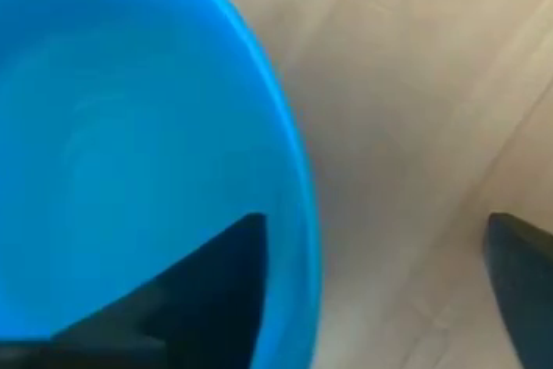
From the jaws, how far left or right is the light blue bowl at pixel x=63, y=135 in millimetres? left by 89
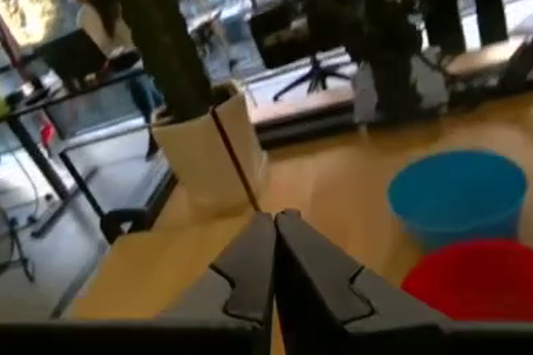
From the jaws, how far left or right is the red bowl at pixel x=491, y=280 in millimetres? right by 185
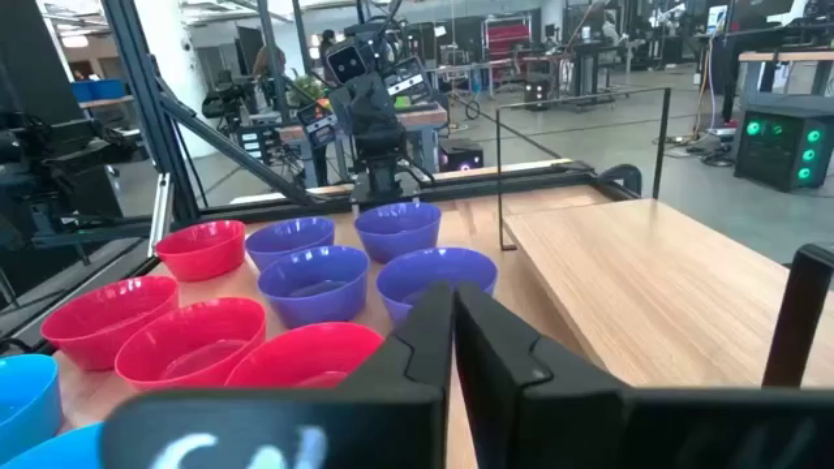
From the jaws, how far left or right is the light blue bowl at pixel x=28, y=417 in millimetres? left by 338
